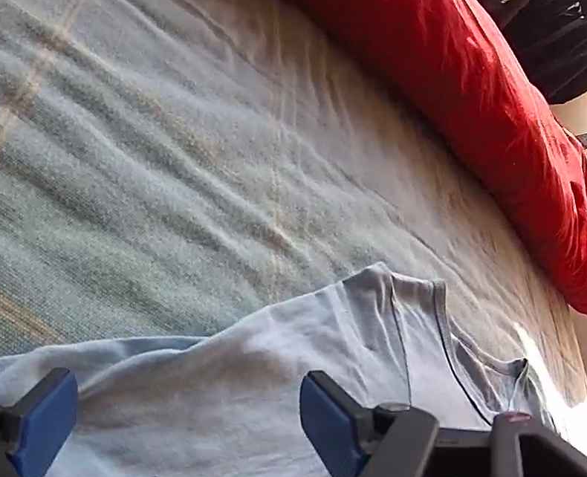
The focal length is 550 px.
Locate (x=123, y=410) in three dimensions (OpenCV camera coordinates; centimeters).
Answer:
(-5.8, 6.0, 17.9)

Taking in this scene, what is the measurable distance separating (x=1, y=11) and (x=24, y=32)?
0.053 ft

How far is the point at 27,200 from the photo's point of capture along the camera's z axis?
191 millimetres

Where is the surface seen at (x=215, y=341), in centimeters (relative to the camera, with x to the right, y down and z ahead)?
(-3.3, 4.4, 23.4)

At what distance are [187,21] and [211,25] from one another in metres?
0.029

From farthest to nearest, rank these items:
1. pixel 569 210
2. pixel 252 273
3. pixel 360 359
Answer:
pixel 569 210 > pixel 360 359 > pixel 252 273

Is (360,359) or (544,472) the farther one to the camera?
(360,359)

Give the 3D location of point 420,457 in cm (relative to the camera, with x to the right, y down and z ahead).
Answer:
(2.3, 3.7, 8.8)

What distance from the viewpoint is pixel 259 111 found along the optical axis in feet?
1.249

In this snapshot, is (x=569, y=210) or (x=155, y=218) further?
(x=569, y=210)

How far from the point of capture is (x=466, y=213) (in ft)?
2.166

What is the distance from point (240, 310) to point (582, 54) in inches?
72.28

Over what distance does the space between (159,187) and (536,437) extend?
0.207m

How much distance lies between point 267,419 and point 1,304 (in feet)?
0.414

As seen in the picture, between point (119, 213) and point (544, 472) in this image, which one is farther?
point (119, 213)

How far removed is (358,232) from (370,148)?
0.134 metres

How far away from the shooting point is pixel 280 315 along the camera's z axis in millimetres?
279

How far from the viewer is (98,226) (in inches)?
8.41

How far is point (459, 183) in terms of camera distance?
694mm

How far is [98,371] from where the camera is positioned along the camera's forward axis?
0.588 feet

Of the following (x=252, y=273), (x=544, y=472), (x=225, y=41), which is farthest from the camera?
(x=225, y=41)

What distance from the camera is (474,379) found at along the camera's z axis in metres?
0.448

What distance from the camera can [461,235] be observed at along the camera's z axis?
0.601 m
